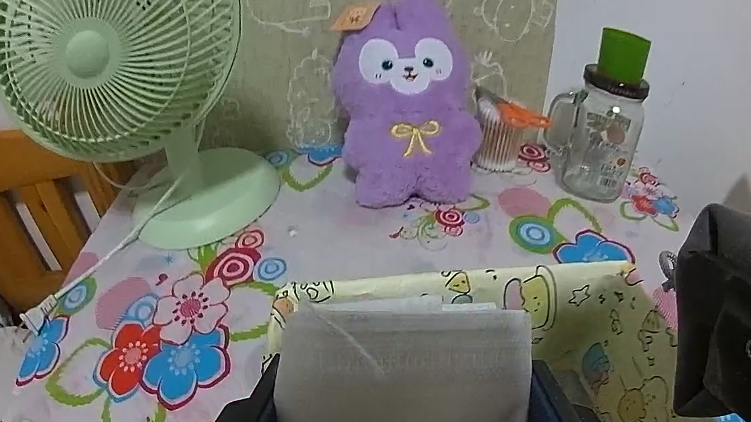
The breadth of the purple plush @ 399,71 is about 0.116 m.
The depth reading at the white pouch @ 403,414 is 0.092 m.
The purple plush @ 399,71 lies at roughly 0.363 m from the camera.
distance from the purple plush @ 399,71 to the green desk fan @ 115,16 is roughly 0.256 m
